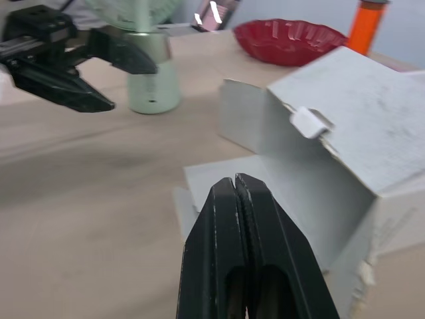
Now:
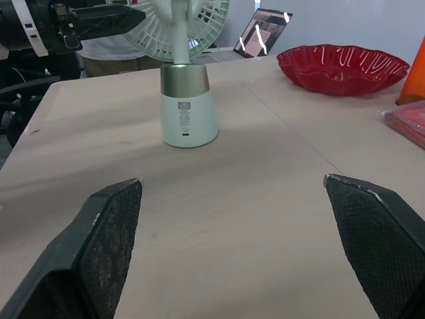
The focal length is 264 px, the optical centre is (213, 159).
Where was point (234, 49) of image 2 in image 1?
[191, 25]
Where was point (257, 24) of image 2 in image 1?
[211, 0]
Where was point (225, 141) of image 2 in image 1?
[189, 107]
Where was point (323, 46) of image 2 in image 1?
[274, 21]
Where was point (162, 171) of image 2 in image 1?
[132, 134]
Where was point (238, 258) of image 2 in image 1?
hidden
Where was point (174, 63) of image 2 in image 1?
[137, 32]
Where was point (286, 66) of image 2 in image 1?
[241, 38]
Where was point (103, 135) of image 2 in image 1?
hidden
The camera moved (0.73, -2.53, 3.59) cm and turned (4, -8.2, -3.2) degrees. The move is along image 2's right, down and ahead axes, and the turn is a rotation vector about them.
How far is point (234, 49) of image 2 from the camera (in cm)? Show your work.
Same point in image 1: (191, 25)
Lens distortion: small
Without the rotation = (191, 25) rotated by (-4, 8.2, 3.2) degrees = (236, 47)
Parallax in x = 236 − 234 = 2 px, too small to triangulate
Estimated depth ≈ 123.9 cm
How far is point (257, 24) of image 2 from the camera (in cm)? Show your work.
Same point in image 1: (211, 0)
Lens distortion: small
Without the rotation = (211, 0) rotated by (-4, 8.2, 3.2) degrees = (257, 24)
Parallax in x = 257 − 257 = 0 px, too small to triangulate
Estimated depth ≈ 112.7 cm
